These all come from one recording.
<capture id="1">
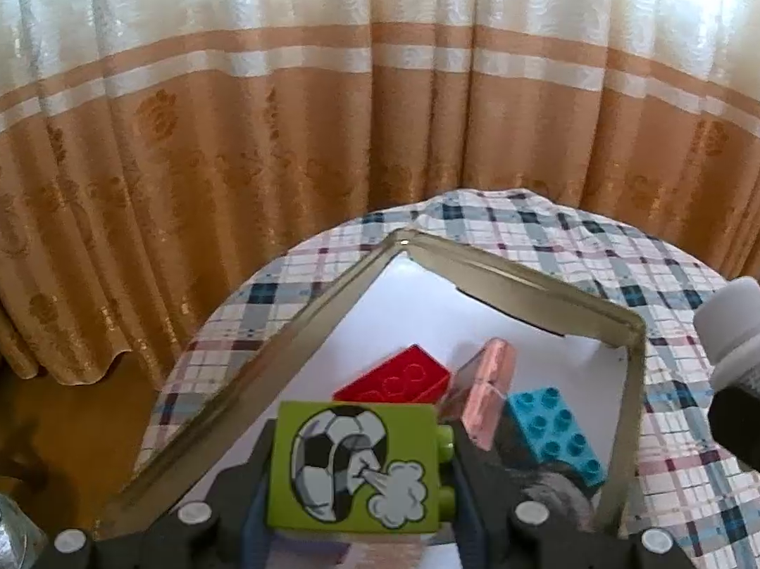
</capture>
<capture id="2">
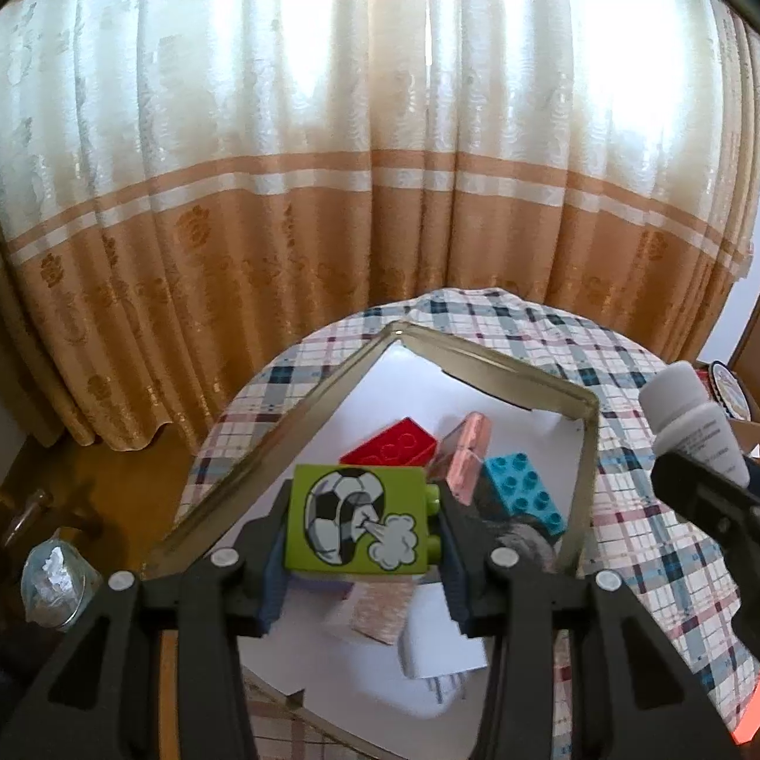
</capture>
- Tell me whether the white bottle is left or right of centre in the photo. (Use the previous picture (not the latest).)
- right
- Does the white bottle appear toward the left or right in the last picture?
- right
